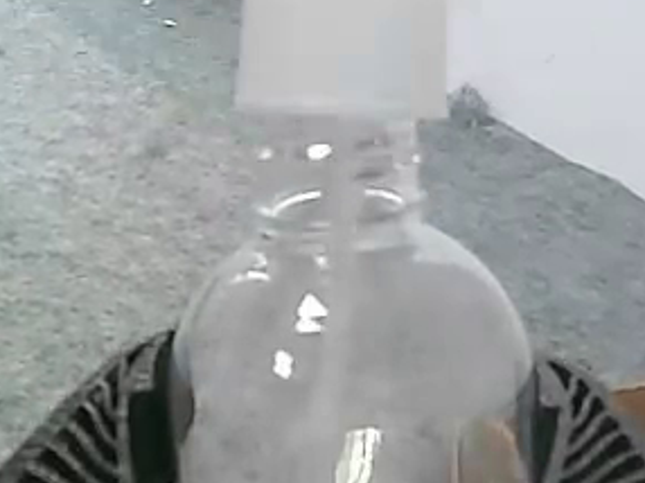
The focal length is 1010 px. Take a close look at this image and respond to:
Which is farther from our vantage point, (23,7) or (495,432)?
(23,7)

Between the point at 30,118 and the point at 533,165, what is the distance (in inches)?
11.78

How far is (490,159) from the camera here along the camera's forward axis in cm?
63.2

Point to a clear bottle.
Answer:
[348,457]

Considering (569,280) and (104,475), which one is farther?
(569,280)

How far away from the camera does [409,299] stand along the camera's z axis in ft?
0.365

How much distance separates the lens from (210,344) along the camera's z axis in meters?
0.115

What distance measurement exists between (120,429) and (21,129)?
471 mm

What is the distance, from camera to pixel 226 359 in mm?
113

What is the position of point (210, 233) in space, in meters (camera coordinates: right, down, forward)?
(-0.054, -0.004, 0.498)

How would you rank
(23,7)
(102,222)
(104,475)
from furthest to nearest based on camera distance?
(23,7) > (102,222) > (104,475)

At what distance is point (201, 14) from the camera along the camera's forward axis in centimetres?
76.4

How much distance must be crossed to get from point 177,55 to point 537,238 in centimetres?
27.9

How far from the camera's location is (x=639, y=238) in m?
0.565

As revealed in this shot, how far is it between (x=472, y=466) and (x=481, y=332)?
15 millimetres

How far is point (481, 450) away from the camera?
4.55 inches

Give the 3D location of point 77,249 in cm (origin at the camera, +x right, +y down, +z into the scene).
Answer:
(-10.9, 0.3, 46.4)

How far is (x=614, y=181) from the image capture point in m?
0.601
